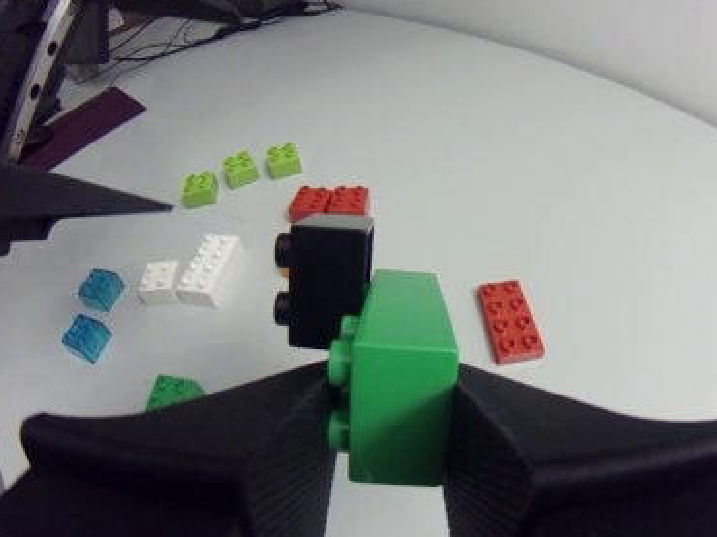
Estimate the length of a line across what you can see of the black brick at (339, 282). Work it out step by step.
Physical size: about 2.0 cm
Edges: (288, 281), (369, 283)
Apparent size = sqrt((369 - 288)^2 + (283 - 281)^2) = 81 px
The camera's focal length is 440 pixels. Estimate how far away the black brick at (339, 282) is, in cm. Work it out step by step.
Depth = focal length * physical size / apparent size = 440 * 2.0 / 81 = 10.9 cm
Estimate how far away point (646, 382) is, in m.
0.26
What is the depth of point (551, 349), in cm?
28.3
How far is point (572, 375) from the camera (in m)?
0.27
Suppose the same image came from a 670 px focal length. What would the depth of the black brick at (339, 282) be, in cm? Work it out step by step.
Depth = focal length * physical size / apparent size = 670 * 2.0 / 81 = 16.5 cm
